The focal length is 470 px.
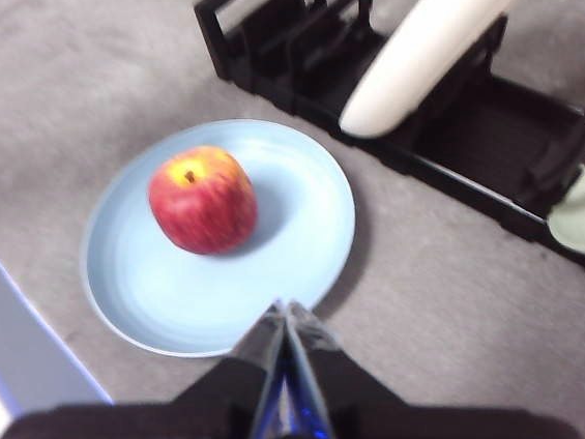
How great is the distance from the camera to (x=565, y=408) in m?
0.26

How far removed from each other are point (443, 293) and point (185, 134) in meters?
0.24

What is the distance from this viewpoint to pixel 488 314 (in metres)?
0.30

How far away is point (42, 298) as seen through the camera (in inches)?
13.76

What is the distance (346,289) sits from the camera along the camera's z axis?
320 millimetres

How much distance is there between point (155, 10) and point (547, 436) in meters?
0.58

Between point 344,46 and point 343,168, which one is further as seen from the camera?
point 344,46

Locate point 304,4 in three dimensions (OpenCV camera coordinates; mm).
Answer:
(11, -198, 433)

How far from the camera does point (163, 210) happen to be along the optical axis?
0.30 metres

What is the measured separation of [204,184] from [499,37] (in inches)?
9.63

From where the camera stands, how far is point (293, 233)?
0.34 metres

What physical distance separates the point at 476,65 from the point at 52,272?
0.37 metres

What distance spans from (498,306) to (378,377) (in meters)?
0.09

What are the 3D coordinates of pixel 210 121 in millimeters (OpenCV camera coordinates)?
(-75, -90, 430)

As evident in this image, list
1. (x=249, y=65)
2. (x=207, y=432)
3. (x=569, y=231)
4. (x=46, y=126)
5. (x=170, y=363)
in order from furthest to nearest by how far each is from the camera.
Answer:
1. (x=46, y=126)
2. (x=249, y=65)
3. (x=170, y=363)
4. (x=569, y=231)
5. (x=207, y=432)

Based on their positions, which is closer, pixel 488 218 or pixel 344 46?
pixel 488 218

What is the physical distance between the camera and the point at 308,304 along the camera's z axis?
0.30 meters

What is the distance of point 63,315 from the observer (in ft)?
1.11

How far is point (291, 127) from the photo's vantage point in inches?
16.25

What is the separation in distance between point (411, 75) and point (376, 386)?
7.91 inches

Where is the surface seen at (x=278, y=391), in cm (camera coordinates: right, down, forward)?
(-0.3, 4.0, 10.9)

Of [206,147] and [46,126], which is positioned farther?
[46,126]

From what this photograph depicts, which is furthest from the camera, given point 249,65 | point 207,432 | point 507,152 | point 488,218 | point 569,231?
point 249,65
